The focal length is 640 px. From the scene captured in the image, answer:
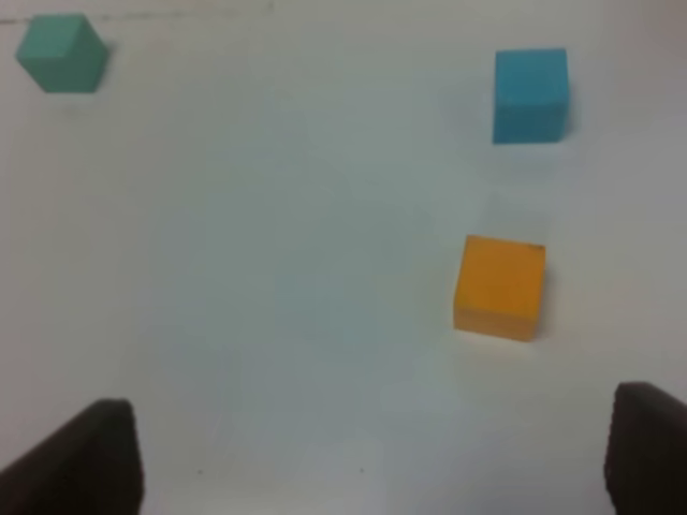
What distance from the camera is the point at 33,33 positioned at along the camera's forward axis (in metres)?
0.46

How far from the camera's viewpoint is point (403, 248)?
0.38 metres

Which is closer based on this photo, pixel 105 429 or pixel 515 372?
pixel 105 429

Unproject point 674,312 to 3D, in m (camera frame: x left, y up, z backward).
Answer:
(-0.172, -0.026, -0.337)

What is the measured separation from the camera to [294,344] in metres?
0.36

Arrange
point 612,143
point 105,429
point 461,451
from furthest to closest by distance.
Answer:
point 612,143, point 461,451, point 105,429

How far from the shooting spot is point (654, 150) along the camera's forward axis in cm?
38.2

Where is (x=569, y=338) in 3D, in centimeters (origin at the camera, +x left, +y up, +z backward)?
(-12.0, -4.0, -34.1)

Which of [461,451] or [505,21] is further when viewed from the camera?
[505,21]

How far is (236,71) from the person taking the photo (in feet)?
1.53

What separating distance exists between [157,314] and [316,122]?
0.16m

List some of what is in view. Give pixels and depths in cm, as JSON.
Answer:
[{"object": "loose sky-blue cube", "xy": [531, 93], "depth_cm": 36.6}, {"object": "loose orange cube", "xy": [499, 285], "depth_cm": 32.2}]

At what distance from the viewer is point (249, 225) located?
405 mm

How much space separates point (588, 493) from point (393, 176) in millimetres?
206

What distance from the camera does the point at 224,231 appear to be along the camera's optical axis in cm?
40.6

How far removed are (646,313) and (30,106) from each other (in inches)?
17.20

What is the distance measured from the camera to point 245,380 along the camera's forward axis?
0.36 metres

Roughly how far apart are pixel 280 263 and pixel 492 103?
0.558ft
